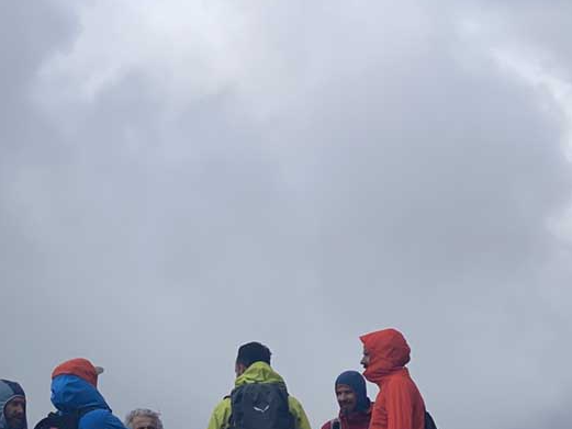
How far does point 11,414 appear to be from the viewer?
1209cm

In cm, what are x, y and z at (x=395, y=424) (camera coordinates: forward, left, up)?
(1174, -125, -242)

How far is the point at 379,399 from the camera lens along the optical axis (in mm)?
12023

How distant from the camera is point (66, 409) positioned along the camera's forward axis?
38.5 ft

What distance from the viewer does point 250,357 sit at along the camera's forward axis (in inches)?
479

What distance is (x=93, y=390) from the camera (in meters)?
11.9

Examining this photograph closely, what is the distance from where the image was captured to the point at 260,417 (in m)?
11.5

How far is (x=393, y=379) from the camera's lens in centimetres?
1207

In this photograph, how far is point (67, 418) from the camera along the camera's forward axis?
1154 cm

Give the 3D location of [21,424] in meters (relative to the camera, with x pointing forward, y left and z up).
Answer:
(12.17, 3.26, -2.60)

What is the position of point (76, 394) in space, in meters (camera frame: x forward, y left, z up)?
(11.75, 2.47, -2.14)

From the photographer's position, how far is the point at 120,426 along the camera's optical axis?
37.8 feet
